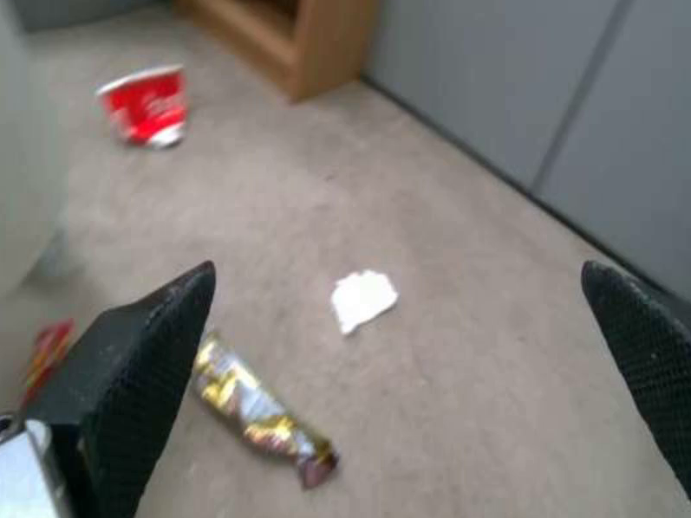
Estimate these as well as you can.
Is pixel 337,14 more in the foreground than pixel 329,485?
Nope
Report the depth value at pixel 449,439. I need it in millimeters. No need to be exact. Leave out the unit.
535
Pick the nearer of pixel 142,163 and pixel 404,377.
pixel 404,377
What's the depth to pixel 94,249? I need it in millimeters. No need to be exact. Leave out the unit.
555
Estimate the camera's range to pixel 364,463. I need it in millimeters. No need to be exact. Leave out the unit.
475
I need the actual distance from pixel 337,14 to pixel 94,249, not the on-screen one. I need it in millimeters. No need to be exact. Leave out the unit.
694
